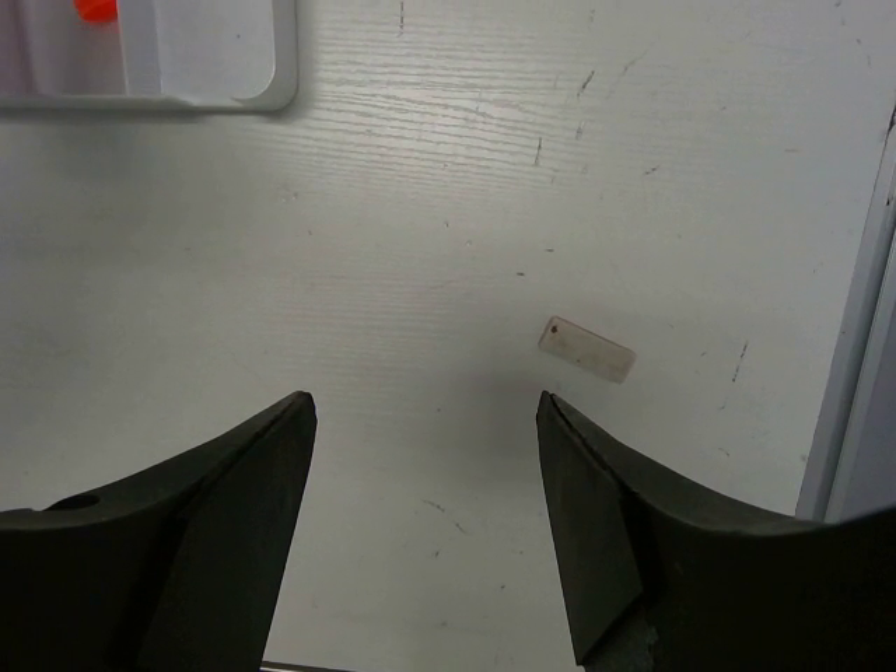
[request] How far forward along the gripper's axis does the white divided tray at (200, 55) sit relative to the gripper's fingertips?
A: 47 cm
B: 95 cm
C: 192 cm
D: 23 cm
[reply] D
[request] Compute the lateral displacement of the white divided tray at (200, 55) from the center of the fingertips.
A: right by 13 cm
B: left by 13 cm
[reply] B
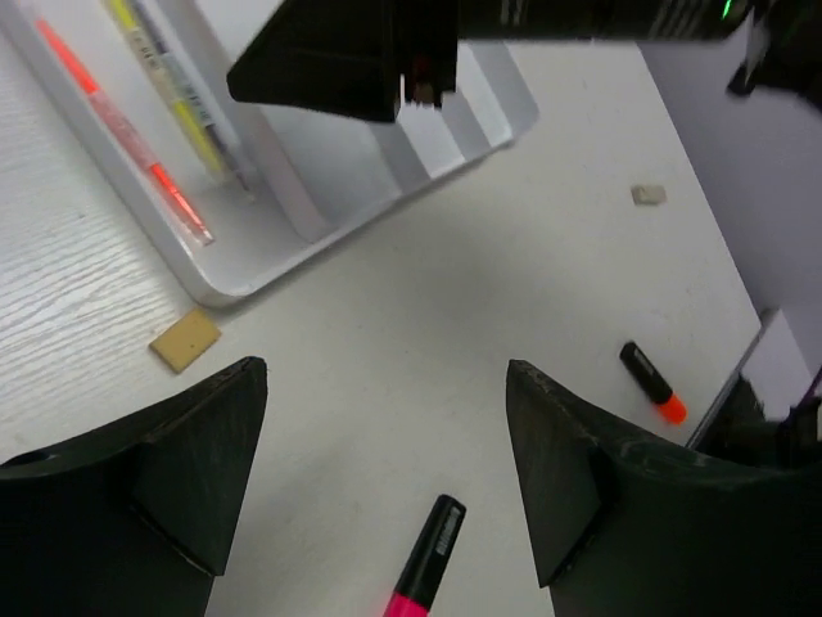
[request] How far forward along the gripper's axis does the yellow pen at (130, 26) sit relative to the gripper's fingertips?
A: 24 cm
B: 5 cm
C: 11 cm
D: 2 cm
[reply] A
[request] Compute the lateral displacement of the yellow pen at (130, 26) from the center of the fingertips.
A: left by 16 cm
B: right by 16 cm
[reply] A
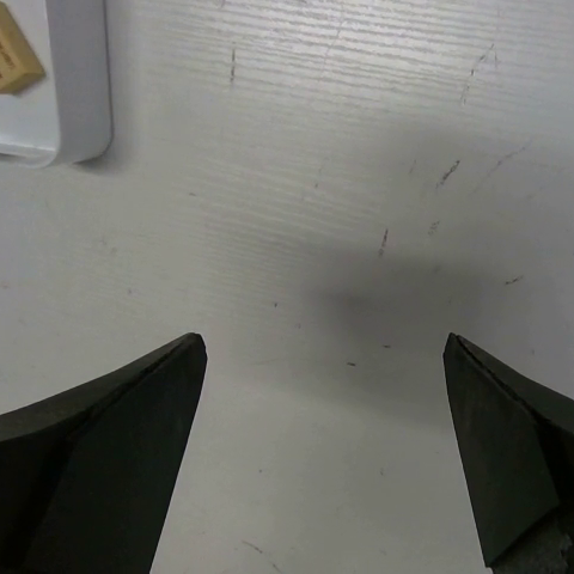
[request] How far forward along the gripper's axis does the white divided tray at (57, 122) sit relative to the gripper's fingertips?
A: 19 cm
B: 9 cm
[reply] B
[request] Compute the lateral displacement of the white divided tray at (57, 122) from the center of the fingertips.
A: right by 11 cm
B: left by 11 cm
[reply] B
